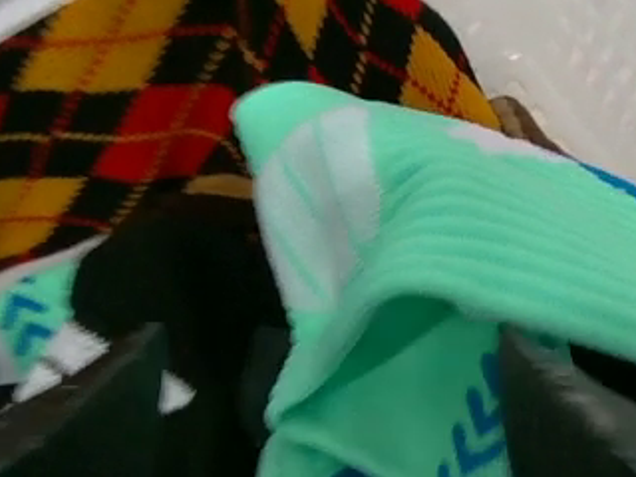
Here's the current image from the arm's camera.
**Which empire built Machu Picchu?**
The Inca Empire

**What's the camera's distance to the spot at pixel (96,446)? Answer in centimetres. Leave out the unit.**
10.8

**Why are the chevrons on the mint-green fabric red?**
They aren't red; the chevrons on the mint-green fabric are blue.

**At what distance from the camera does the spot at pixel (474,156) appear? Answer in centimetres. Leave out the unit.**
16.8

**From this vantage point, how far off is the spot at pixel (112,56)? Answer in centimetres. Leave out the unit.**
23.4

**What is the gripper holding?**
It doesn't appear to be holding anything, though mint-green ribbed fabric lies close to its fingers.

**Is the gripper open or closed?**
It looks open.

**Depth check: is the argyle sock at (152,48) in front of the teal-and-white sock at (547,289) from the camera's point of view? (Y/N)**
N

